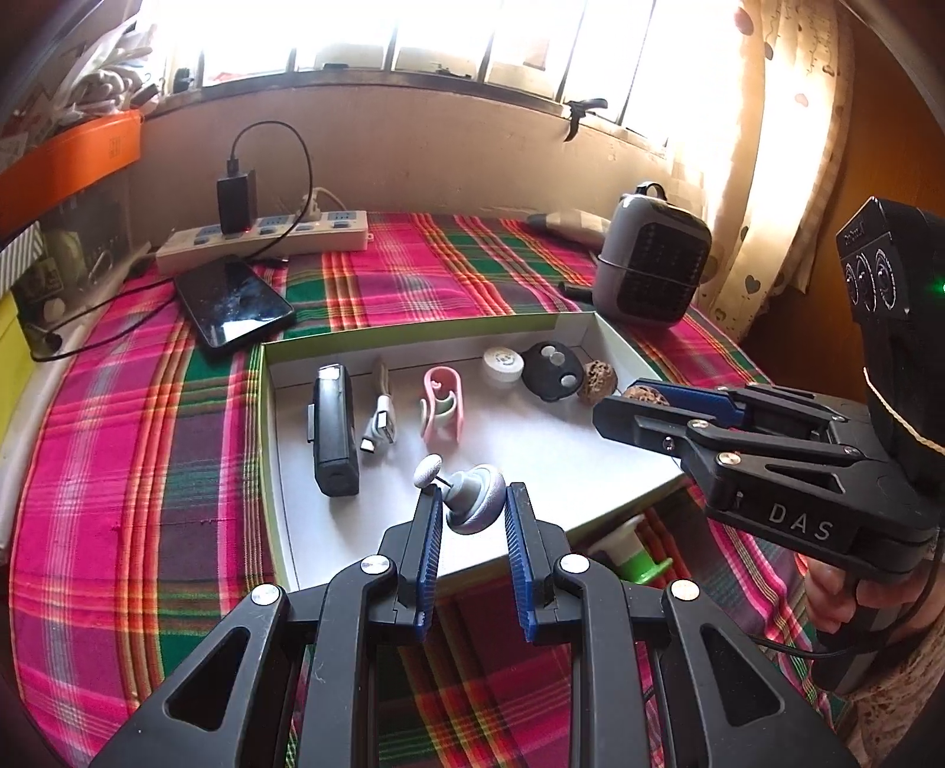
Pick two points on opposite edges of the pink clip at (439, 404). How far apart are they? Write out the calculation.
Actual span: about 2.3 cm
Endpoints: (420, 404), (462, 404)
Apparent span = 462 - 420 = 42 px
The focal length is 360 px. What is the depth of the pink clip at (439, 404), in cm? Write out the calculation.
Distance from the camera = focal length * actual span / apparent span = 360 * 2.3 / 42 = 19.7 cm
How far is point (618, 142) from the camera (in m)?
0.502
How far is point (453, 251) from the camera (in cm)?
39.9
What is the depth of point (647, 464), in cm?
21.7
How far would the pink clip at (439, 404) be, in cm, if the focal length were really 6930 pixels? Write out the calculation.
Distance from the camera = focal length * actual span / apparent span = 6930 * 2.3 / 42 = 379.5 cm
